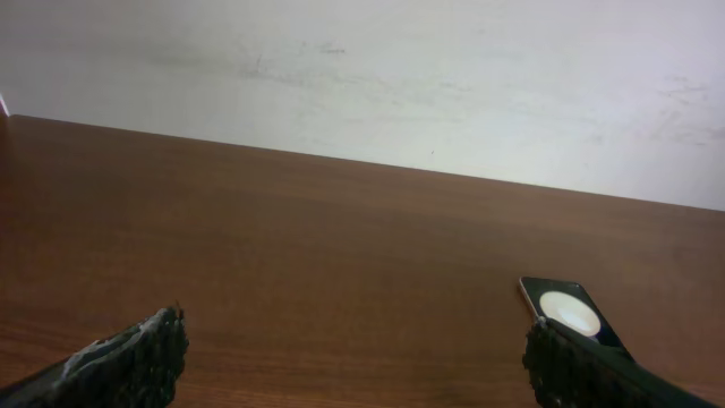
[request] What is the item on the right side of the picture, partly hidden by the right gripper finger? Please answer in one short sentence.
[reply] It is a flat, dark, rectangular object resembling a phone, with a pale round shape on its surface.
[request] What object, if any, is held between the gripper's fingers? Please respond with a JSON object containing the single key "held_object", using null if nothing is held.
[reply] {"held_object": null}
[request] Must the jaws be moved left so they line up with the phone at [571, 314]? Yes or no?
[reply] no
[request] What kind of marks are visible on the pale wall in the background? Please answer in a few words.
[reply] Faint scuffs and smudges
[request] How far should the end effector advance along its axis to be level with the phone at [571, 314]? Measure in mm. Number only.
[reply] 204
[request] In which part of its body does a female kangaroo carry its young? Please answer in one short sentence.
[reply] A female kangaroo carries its young in a pouch on its abdomen.
